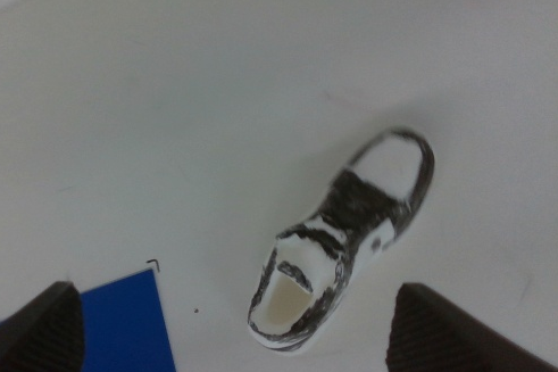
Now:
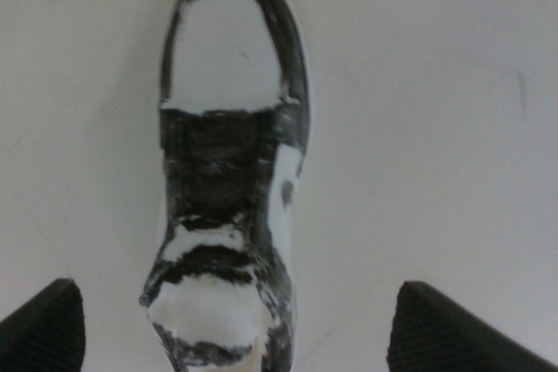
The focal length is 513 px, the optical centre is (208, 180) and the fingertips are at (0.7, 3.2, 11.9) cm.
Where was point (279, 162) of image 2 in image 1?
[383, 224]
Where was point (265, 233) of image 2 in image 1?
[356, 247]
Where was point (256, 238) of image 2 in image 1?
[351, 245]
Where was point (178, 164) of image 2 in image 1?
[338, 193]
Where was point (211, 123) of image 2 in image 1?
[365, 188]
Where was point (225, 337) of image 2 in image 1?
[307, 273]
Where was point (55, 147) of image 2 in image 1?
[269, 156]
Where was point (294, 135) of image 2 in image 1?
[398, 222]
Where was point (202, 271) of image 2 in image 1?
[317, 240]
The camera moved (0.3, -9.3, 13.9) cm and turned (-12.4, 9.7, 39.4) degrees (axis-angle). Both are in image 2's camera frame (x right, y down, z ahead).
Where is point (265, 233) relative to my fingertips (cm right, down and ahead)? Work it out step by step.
In image 1: (356, 247)
Lens distortion: small
Corrected for the turn = (356, 247) rotated by (12.4, -9.7, -39.4) degrees = (245, 65)
Parallax in y = 65 - 233 = -168 px
Pixels from centre = 65 - 180 = -115 px
Depth = (focal length · move down - pixels from centre · move ahead) / parallax = (513 · (-9.3) - (-115) · 13.9) / (-168) = (-4770.9 - (-1598.5)) / (-168) = -3172.4 / (-168) = 18.9 cm
Right of the camera = (x - centre x) · depth / focal length = (265 - 208) · 18.9 / 513 = 2.1 cm
Down from the camera = (y - centre y) · depth / focal length = (233 - 180) · 18.9 / 513 = 2.0 cm
Offset = (right, down, depth) - fingertips = (2.1, 2.0, 18.9) - (0.7, 3.2, 11.9) = (1.4, -1.2, 7.0) cm
Between the fingers? no
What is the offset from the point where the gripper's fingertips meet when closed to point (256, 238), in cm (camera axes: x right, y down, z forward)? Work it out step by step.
In image 1: (351, 245)
Lens distortion: small
Corrected for the turn = (351, 245) rotated by (12.4, -9.7, -39.4) degrees = (240, 66)
Parallax in y = 66 - 238 = -172 px
Pixels from centre = 66 - 180 = -114 px
Depth = (focal length · move down - pixels from centre · move ahead) / parallax = (513 · (-9.3) - (-114) · 13.9) / (-172) = (-4770.9 - (-1584.6)) / (-172) = -3186.3 / (-172) = 18.5 cm
Right of the camera = (x - centre x) · depth / focal length = (256 - 208) · 18.5 / 513 = 1.7 cm
Down from the camera = (y - centre y) · depth / focal length = (238 - 180) · 18.5 / 513 = 2.1 cm
Offset = (right, down, depth) - fingertips = (1.7, 2.1, 18.5) - (0.7, 3.2, 11.9) = (1.0, -1.1, 6.6) cm
Between the fingers? no
